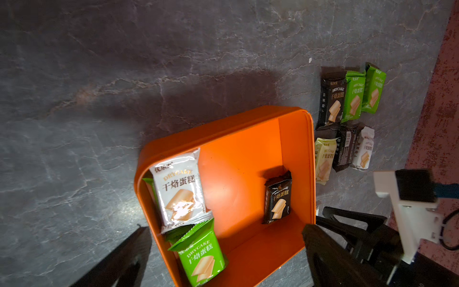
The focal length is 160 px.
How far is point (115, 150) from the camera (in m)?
0.156
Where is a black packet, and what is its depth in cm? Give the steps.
Location: (278, 198)
Edge pixels: (276, 220), (279, 176)
Span in the image = sqrt((279 - 276)**2 + (220 - 176)**2) = 44 px
Actual span ~ 6.5 cm
Depth = focal length * actual span / span in the image = 160 * 6.5 / 44 = 23.6 cm
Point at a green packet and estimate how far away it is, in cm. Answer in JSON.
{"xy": [201, 256], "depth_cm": 18.3}
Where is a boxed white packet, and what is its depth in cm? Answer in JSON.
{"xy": [180, 191], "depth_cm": 15.8}
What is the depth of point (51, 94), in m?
0.129
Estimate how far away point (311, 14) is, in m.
0.221
